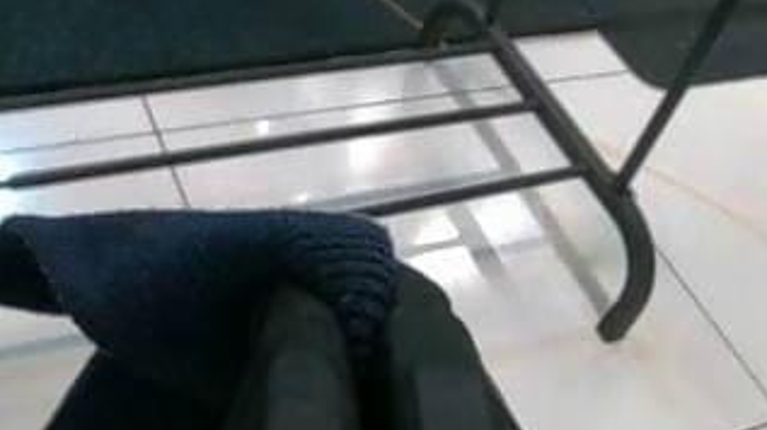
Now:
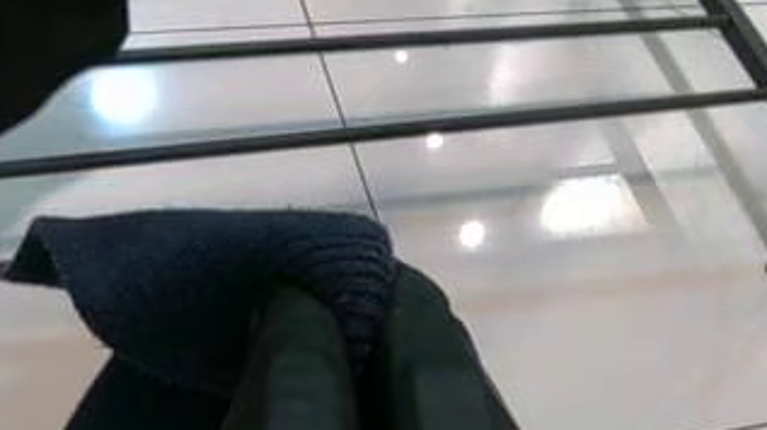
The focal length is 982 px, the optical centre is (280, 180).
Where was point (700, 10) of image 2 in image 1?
[517, 96]
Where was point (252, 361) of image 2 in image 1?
on the gripper
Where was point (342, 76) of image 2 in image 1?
[194, 186]
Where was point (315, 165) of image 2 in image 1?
hidden
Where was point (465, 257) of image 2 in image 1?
hidden
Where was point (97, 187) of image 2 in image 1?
out of view
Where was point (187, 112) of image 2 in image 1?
hidden
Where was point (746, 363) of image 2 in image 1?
[585, 422]
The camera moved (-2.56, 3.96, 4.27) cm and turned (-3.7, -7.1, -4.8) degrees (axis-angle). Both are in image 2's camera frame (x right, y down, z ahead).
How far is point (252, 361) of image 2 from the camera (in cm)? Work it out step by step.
Match in image 1: it moves with the camera, so can't triangulate
Depth ≈ 8.1 cm
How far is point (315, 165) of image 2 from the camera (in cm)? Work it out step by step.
Match in image 1: hidden, so can't triangulate
Depth ≈ 96.0 cm
